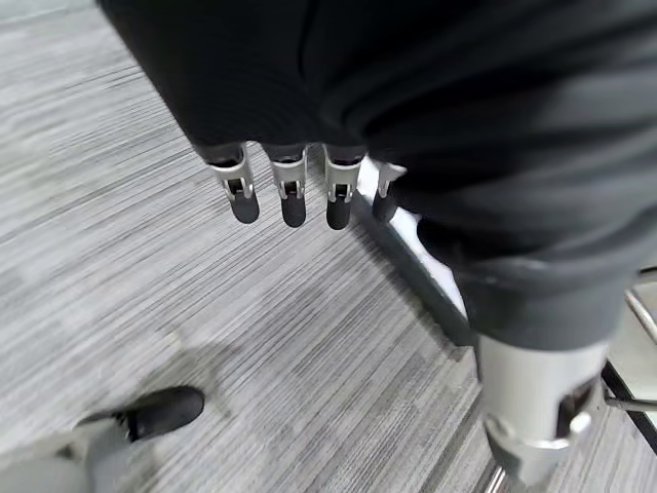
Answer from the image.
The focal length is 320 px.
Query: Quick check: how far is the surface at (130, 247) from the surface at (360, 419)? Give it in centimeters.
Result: roughly 54.2 cm
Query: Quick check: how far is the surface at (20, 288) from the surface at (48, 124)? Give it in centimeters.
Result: roughly 29.5 cm
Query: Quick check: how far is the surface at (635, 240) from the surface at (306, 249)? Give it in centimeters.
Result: roughly 63.3 cm
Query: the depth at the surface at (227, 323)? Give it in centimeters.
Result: roughly 59.5 cm
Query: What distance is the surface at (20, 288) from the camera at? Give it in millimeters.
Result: roughly 498 mm
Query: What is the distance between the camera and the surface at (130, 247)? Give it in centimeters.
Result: roughly 57.0 cm
